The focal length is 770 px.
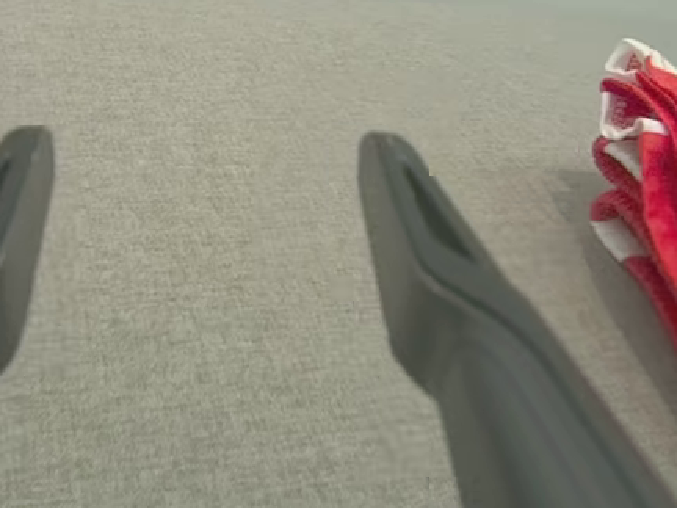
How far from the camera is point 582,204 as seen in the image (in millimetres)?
335

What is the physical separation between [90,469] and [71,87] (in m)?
0.16

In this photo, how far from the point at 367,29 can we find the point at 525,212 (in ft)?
0.54

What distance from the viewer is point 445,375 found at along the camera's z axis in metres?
0.09

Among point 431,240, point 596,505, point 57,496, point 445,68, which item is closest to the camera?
point 596,505

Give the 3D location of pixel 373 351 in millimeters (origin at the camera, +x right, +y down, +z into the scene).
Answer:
(9, 28, 239)

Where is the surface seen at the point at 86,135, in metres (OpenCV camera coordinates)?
(-0.091, -0.042, 0.267)

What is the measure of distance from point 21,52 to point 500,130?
8.50 inches

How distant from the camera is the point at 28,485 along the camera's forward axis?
17.6 centimetres

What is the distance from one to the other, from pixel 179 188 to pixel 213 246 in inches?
1.15

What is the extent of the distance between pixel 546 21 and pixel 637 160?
25.9 cm

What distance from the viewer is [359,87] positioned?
0.36 m

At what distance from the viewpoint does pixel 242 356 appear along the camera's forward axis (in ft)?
0.73

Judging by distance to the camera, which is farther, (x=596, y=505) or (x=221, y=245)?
(x=221, y=245)

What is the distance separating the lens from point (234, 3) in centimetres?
40.8

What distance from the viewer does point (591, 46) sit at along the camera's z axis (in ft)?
1.63

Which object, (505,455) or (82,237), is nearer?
(505,455)

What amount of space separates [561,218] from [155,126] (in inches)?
6.37

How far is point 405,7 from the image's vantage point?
1.576 feet

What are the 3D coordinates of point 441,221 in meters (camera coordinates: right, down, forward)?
(0.012, -0.004, 0.094)

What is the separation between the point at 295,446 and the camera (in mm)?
208

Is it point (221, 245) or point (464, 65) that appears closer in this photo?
point (221, 245)

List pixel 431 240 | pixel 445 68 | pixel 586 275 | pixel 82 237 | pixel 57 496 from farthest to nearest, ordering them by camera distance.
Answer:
pixel 445 68
pixel 586 275
pixel 82 237
pixel 57 496
pixel 431 240
